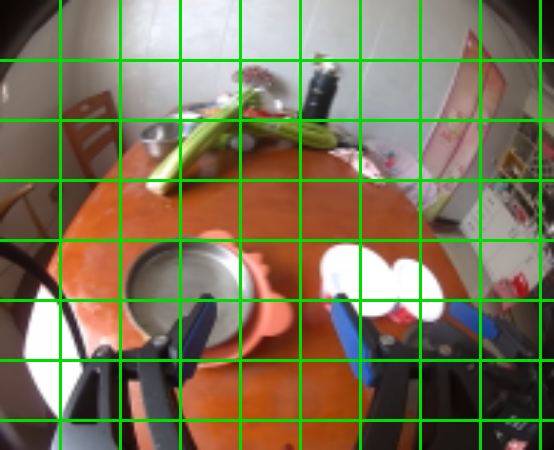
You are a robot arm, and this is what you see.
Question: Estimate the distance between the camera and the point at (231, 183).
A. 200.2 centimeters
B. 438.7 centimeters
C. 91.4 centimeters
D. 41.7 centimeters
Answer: D. 41.7 centimeters

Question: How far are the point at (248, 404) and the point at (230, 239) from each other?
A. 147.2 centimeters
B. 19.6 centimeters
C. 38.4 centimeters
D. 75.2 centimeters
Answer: B. 19.6 centimeters

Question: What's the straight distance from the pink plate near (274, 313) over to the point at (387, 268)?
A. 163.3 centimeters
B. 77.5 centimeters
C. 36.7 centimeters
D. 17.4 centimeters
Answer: D. 17.4 centimeters

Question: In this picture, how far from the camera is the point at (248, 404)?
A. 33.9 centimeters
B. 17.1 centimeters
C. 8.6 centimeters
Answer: B. 17.1 centimeters

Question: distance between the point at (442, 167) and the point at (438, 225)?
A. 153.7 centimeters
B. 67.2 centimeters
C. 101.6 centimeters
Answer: C. 101.6 centimeters

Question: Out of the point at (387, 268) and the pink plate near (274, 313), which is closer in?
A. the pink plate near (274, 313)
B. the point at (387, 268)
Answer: A. the pink plate near (274, 313)

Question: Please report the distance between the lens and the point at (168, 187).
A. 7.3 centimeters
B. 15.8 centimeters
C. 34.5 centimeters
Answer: C. 34.5 centimeters

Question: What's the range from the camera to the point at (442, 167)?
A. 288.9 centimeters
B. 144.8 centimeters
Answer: B. 144.8 centimeters

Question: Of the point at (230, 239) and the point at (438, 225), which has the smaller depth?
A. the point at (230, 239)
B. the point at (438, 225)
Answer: A. the point at (230, 239)

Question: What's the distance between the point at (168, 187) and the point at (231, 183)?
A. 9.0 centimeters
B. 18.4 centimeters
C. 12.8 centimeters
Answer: C. 12.8 centimeters

